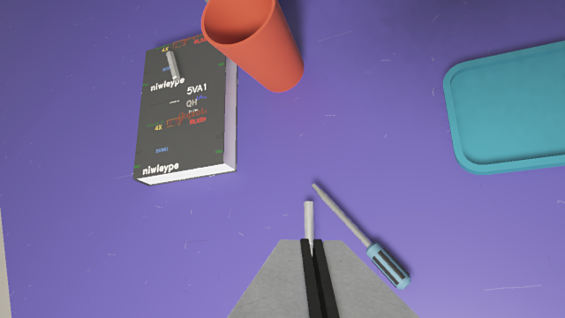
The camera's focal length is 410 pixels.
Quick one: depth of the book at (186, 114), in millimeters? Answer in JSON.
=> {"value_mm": 468}
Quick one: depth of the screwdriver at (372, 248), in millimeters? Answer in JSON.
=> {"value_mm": 357}
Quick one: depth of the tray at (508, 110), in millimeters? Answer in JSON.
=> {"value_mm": 361}
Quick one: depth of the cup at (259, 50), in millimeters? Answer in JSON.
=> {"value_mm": 378}
